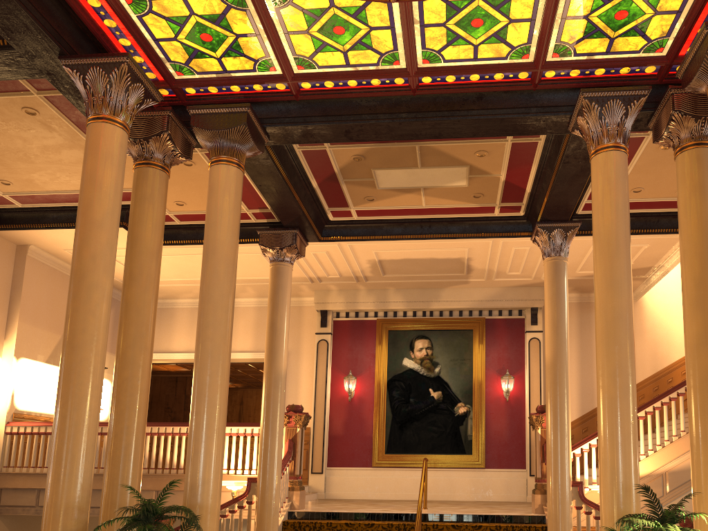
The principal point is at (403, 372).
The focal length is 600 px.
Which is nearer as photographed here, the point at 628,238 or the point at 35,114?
the point at 628,238

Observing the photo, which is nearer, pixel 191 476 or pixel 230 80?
pixel 191 476

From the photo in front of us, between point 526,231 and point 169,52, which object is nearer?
point 169,52

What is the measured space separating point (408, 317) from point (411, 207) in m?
5.07

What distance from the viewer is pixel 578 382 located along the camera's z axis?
1379 centimetres

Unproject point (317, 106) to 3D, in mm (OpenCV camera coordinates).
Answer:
(-947, -2859, 6466)

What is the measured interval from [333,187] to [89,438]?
5017mm

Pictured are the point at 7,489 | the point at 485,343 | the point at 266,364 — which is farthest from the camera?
the point at 485,343

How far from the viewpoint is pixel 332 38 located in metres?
5.59

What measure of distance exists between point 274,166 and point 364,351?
705 cm

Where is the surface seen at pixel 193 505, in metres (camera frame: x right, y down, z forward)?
(-1.94, 1.25, 5.67)

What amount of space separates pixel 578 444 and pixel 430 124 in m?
5.79

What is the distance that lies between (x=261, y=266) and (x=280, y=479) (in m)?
5.21

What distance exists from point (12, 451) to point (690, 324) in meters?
11.0

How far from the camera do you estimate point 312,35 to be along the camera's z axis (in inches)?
219

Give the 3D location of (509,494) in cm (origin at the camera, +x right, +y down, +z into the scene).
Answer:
(244, 270, 1328)

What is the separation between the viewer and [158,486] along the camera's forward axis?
10348mm

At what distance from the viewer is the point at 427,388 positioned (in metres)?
13.8

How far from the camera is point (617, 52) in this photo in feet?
18.8

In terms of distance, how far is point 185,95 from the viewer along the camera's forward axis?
646 centimetres

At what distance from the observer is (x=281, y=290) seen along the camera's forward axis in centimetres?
932

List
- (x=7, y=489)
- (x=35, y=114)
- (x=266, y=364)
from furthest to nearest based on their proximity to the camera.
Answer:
(x=7, y=489) > (x=266, y=364) > (x=35, y=114)

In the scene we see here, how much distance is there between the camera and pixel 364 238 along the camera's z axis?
9.80 meters
